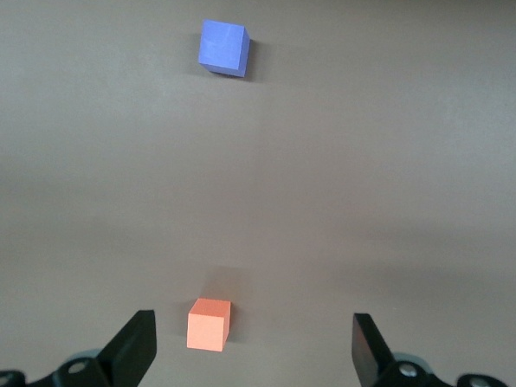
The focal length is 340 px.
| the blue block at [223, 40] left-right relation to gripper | Left. |
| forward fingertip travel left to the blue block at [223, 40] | 13.5 in. |
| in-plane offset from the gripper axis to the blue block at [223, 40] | Left by 2.6 in, up by 9.7 in. |
